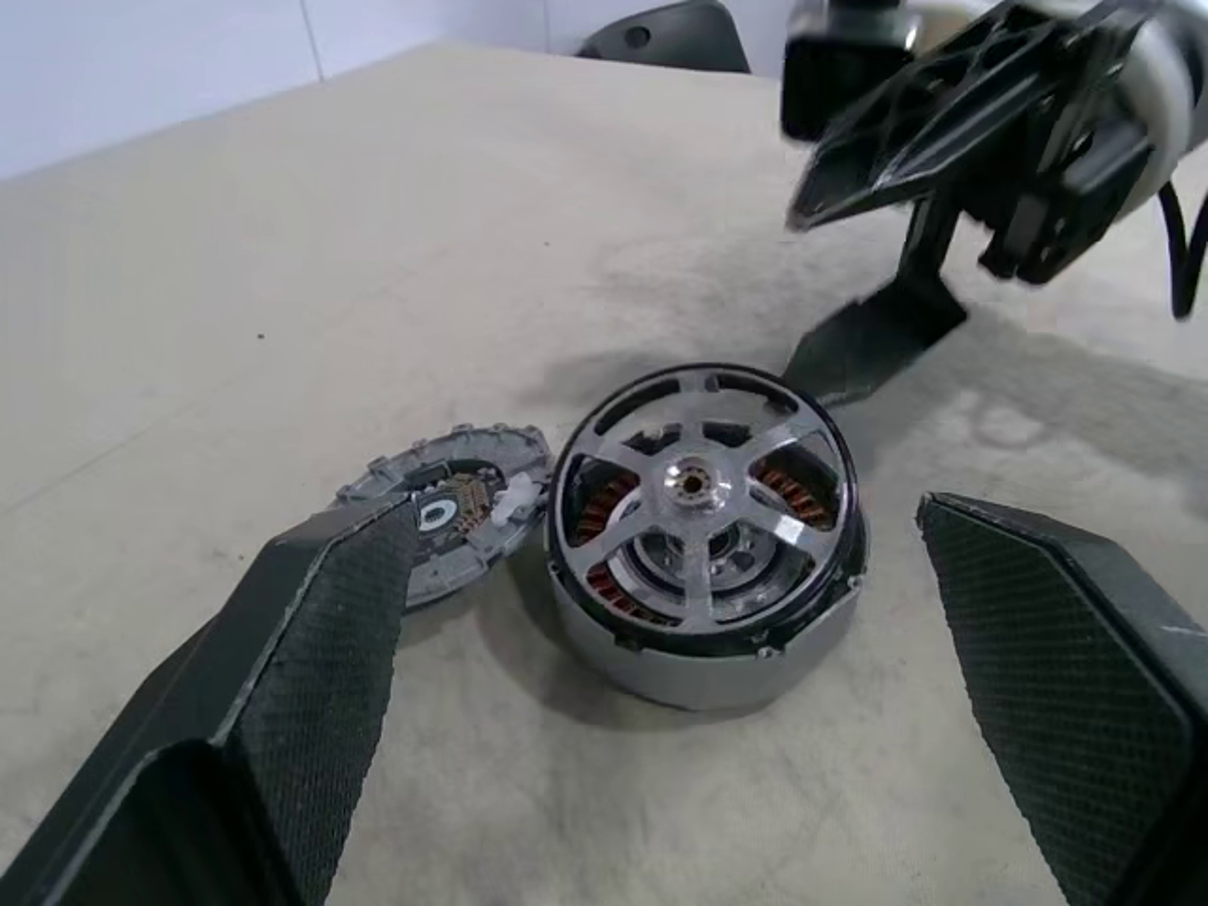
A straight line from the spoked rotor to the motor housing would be 0.046 meters long.
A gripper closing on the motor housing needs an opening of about 0.076 meters.
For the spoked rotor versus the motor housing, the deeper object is the spoked rotor.
